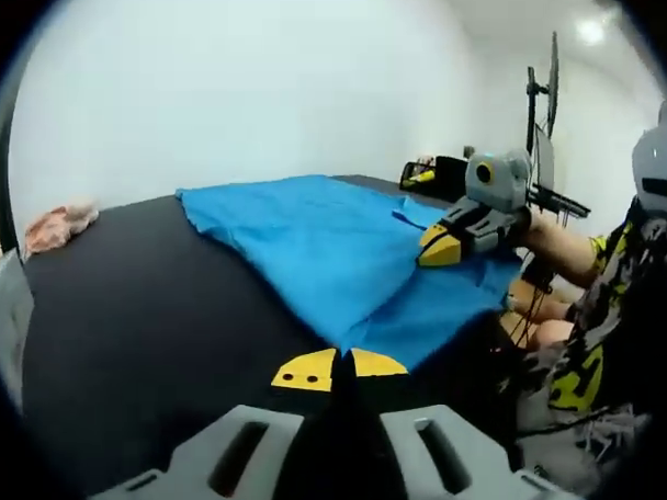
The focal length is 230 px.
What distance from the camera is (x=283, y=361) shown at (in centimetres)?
12.0

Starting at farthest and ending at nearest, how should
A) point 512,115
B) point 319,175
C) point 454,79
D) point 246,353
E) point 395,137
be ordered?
point 512,115 > point 454,79 > point 395,137 > point 319,175 > point 246,353

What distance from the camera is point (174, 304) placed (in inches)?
5.88

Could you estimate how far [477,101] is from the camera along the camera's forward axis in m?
1.663

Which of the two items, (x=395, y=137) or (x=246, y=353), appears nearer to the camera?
(x=246, y=353)

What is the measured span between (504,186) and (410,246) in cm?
13.7

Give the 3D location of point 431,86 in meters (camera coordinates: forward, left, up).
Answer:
(1.113, -0.625, 1.049)

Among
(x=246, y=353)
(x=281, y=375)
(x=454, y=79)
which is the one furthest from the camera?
(x=454, y=79)

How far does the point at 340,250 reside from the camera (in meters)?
0.240

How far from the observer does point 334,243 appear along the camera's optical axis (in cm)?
25.7

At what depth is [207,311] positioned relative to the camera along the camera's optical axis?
0.491 feet

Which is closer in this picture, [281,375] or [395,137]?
[281,375]

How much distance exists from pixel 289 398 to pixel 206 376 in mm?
67

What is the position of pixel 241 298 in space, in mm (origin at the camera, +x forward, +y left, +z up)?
(169, 72, -38)

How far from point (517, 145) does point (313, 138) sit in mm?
2151

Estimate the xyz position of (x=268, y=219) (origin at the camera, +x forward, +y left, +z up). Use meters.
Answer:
(0.319, 0.093, 0.043)

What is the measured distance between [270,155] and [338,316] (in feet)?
2.199

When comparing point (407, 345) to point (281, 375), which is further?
point (407, 345)

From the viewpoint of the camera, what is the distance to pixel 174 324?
0.131 meters

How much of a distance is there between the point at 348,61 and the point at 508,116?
1.964 meters

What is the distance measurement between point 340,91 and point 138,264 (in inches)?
34.15

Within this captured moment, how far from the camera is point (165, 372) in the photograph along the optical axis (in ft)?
0.306

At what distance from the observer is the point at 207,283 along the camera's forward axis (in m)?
0.181
